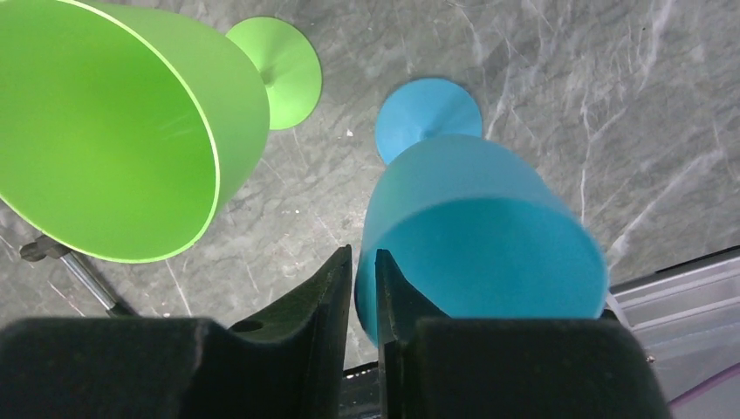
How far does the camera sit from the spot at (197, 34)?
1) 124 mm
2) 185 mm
1) 124 mm
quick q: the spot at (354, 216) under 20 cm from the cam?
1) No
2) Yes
1) No
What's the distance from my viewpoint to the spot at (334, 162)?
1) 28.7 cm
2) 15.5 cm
1) 28.7 cm
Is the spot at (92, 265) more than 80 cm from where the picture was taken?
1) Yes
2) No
2) No
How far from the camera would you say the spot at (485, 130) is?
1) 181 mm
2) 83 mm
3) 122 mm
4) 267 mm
4) 267 mm
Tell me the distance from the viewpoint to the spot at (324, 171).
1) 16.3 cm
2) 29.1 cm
2) 29.1 cm
